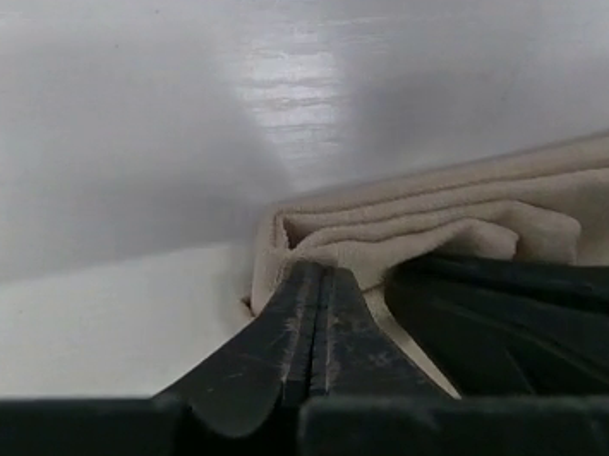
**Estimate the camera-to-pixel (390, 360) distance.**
91 millimeters

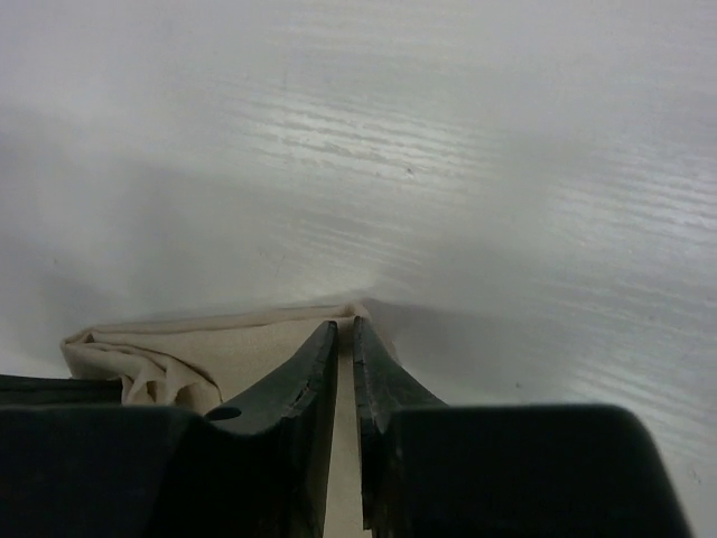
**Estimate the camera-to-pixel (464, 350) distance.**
161 millimeters

